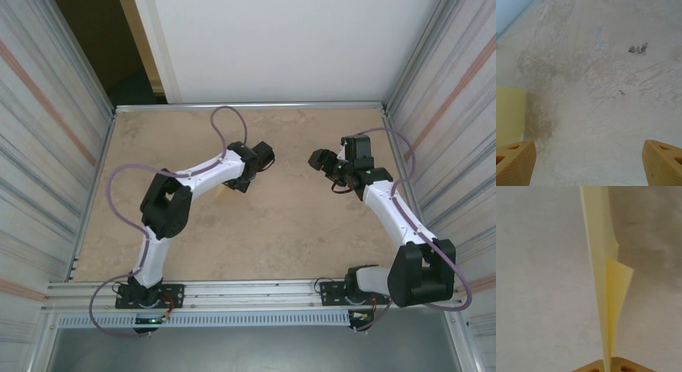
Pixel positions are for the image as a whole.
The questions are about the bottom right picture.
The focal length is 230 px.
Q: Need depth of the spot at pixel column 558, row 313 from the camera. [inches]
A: 7.8 inches
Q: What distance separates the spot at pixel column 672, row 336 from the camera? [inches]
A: 5.8 inches
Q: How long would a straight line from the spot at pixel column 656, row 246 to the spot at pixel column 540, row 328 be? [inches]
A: 5.0 inches
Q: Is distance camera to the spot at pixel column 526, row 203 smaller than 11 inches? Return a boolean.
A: true
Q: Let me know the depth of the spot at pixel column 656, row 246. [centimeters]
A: 14.3 centimeters
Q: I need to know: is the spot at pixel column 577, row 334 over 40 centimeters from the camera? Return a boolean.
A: false
